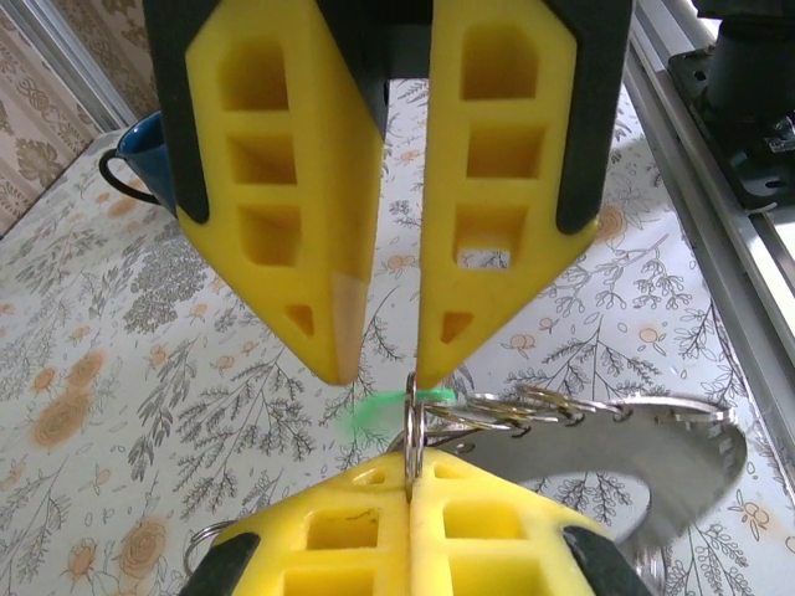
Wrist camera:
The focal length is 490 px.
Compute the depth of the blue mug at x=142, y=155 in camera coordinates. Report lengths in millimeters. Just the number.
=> 404
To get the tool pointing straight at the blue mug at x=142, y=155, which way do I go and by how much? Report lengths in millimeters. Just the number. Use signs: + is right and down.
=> (-222, -4)
